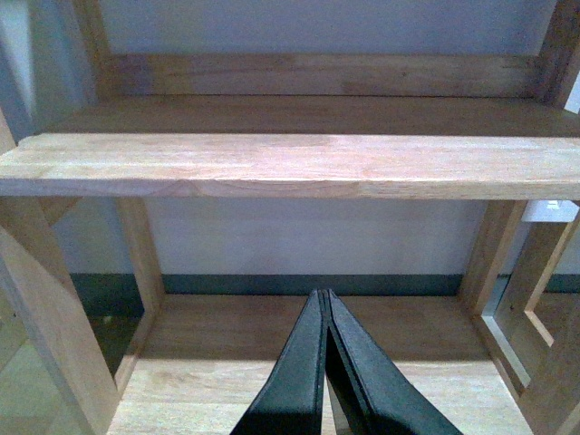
the bare shelf board at (266, 147) side relative to gripper (left/right): left
the bare shelf board at (266, 147) along-axis offset from the gripper tips: 27.2 cm
